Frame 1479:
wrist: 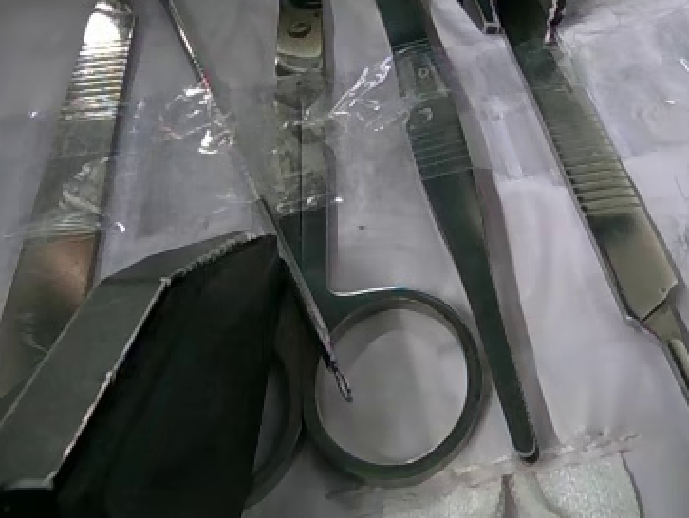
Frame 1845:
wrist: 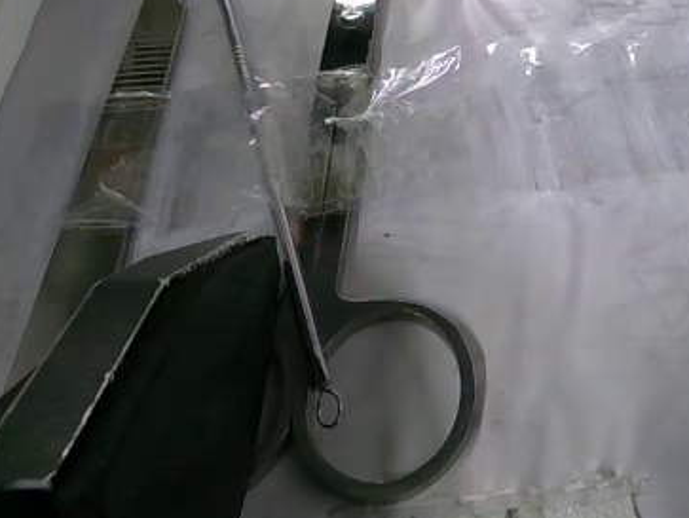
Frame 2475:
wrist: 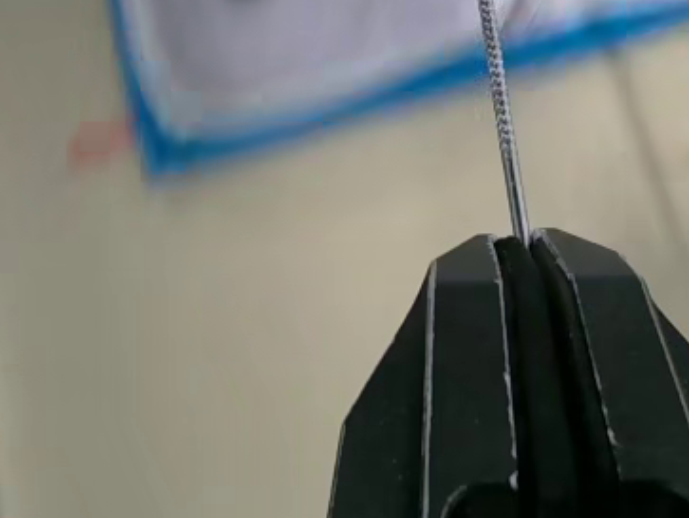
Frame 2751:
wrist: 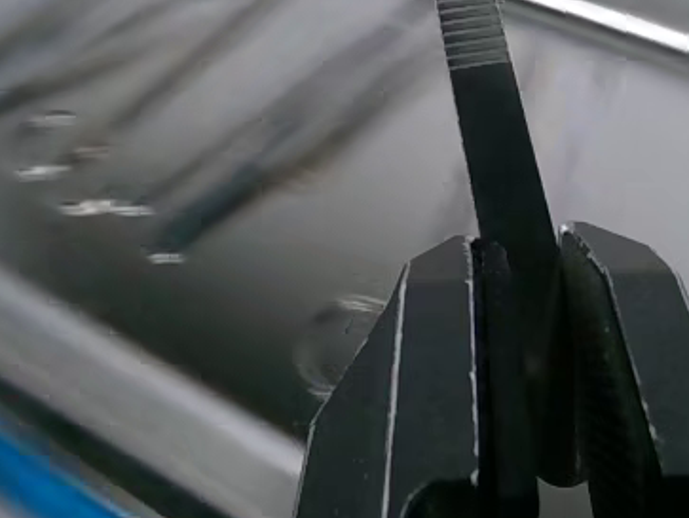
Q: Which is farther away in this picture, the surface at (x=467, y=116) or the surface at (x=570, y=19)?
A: the surface at (x=570, y=19)
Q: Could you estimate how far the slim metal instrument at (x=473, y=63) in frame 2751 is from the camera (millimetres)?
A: 100 millimeters
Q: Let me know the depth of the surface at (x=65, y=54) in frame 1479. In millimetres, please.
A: 147 millimeters
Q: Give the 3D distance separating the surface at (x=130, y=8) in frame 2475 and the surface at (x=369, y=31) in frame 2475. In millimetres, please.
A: 59 millimeters
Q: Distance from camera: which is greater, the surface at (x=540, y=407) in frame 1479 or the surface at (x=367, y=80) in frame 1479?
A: the surface at (x=367, y=80) in frame 1479
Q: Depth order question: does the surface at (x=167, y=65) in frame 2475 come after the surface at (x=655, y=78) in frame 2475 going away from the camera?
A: yep
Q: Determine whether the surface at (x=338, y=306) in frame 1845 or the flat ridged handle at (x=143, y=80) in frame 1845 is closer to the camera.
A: the surface at (x=338, y=306) in frame 1845
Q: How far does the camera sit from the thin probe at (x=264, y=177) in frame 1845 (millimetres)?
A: 120 millimeters
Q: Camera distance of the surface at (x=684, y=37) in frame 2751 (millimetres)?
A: 226 millimeters
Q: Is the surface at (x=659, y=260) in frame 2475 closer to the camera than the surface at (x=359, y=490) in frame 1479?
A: nope
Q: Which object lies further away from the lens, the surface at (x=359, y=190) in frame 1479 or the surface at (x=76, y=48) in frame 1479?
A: the surface at (x=76, y=48) in frame 1479
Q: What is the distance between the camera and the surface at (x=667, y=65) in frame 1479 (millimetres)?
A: 130 millimeters
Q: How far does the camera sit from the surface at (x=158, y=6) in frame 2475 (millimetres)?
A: 180 millimeters
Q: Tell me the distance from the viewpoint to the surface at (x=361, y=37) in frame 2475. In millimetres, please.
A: 166 millimeters
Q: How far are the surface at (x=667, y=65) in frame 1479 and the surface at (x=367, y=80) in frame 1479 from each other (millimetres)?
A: 56 millimeters
